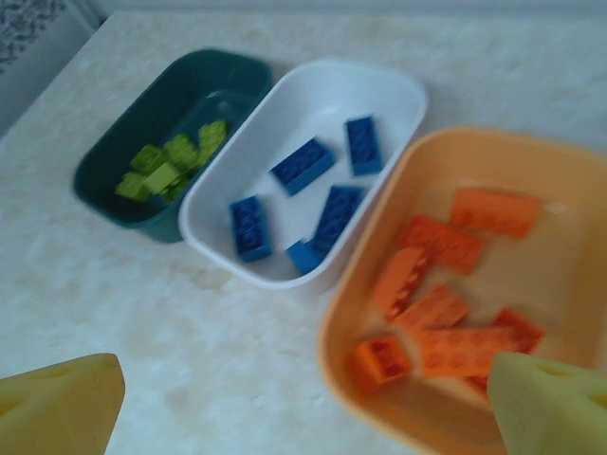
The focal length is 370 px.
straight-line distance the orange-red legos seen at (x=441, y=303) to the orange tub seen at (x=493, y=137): 14cm.
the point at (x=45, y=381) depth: 7cm.
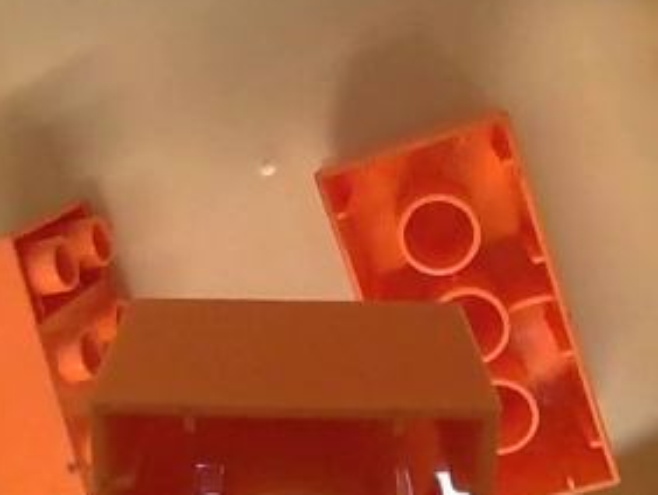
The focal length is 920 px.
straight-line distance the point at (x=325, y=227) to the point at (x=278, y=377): 10cm.
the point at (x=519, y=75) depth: 16cm.
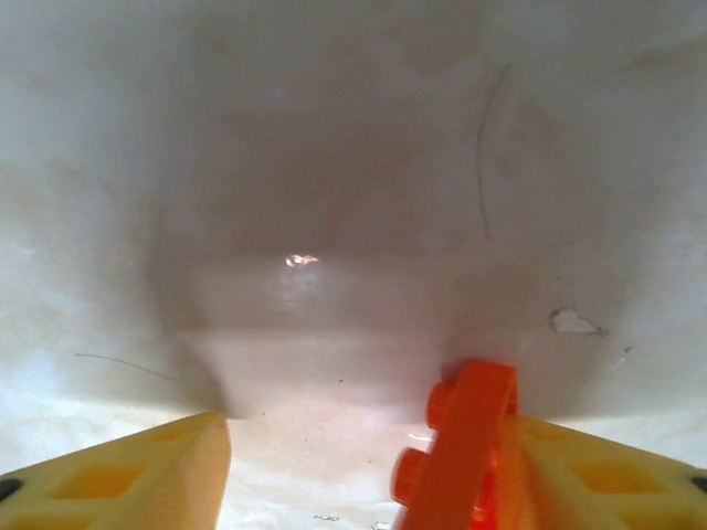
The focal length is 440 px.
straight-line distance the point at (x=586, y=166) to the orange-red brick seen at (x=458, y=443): 5cm.
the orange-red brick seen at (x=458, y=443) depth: 7cm.
